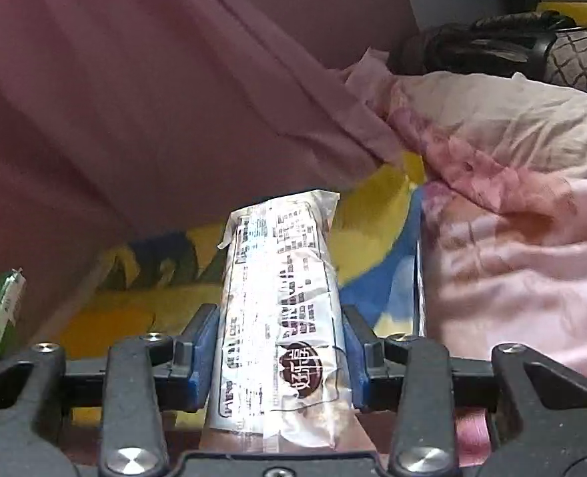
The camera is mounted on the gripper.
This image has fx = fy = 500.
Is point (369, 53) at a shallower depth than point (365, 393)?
no
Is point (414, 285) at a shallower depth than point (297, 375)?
no
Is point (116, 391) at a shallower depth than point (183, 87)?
yes
